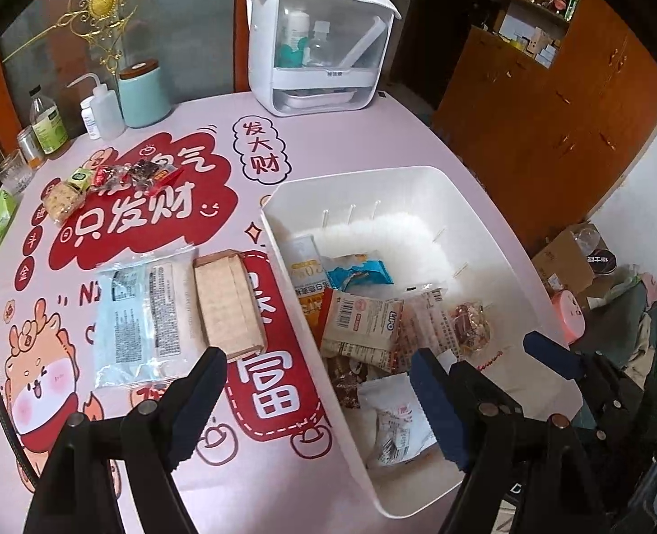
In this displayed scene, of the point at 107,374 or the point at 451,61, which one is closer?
the point at 107,374

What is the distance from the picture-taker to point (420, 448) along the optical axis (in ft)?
0.65

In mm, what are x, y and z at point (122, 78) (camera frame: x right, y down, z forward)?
(-398, -383, 337)

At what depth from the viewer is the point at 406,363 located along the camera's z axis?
0.785ft

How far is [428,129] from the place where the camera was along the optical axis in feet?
1.91

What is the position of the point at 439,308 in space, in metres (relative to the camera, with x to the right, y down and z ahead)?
(0.114, 0.042, 0.267)

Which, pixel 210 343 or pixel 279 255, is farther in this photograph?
pixel 210 343

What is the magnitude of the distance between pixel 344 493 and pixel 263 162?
17.98 inches

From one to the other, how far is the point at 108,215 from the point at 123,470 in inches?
13.65

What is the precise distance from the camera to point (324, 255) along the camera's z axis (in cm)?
33.7

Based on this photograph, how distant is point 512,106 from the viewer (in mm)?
1270

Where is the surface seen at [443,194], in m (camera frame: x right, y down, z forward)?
(0.154, -0.097, 0.342)

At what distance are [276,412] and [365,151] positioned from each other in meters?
0.44

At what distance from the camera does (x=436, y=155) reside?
0.52 metres

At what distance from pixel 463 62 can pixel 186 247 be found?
7.228ft

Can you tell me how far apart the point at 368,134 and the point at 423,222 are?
0.24 meters

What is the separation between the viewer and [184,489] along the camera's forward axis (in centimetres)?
17.5

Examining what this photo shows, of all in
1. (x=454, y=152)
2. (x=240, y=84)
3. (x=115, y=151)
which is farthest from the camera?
(x=454, y=152)

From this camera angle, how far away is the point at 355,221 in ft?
1.21

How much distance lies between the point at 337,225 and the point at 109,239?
32.2cm

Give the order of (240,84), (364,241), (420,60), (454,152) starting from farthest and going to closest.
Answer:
(420,60)
(454,152)
(240,84)
(364,241)

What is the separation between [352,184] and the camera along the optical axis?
31.0cm

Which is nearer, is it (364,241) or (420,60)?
(364,241)
